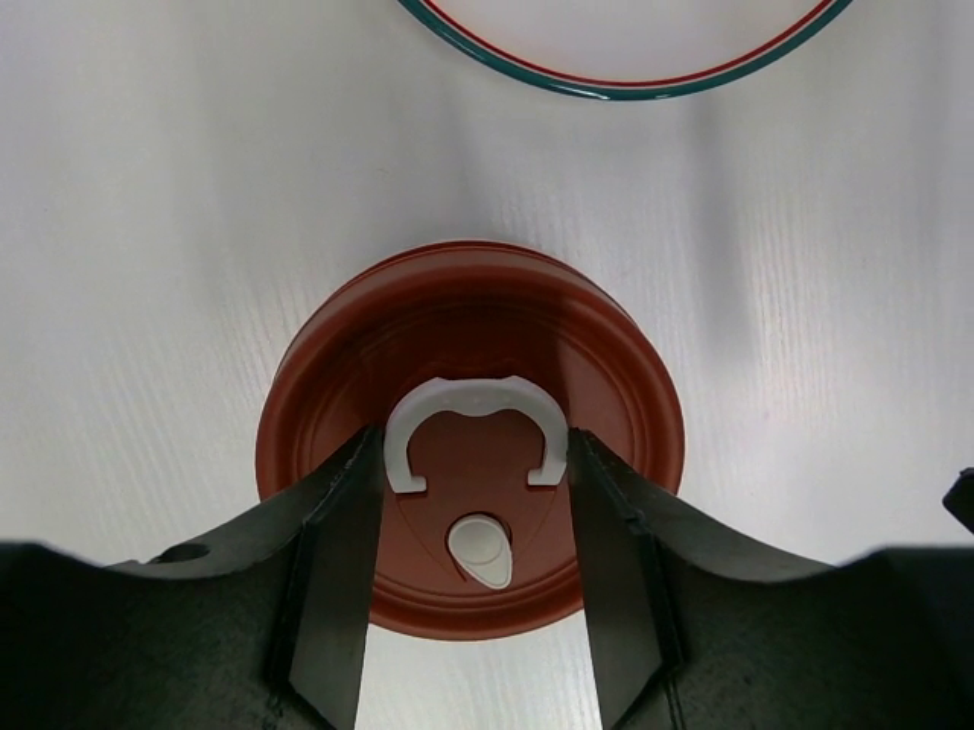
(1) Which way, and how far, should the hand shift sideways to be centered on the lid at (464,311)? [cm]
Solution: left by 0.4 centimeters
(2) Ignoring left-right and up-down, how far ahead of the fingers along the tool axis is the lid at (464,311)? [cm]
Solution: 1.9 centimeters
